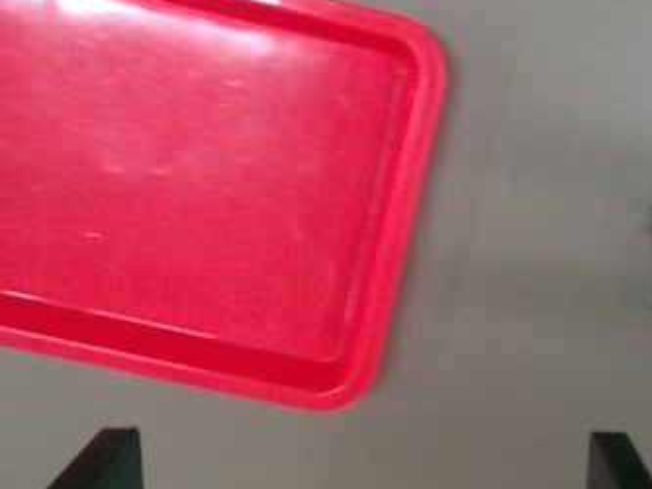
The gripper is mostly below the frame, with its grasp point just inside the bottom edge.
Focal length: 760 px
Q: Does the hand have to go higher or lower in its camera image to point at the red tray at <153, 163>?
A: up
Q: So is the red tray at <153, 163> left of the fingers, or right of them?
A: left
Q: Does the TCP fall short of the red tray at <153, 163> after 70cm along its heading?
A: No
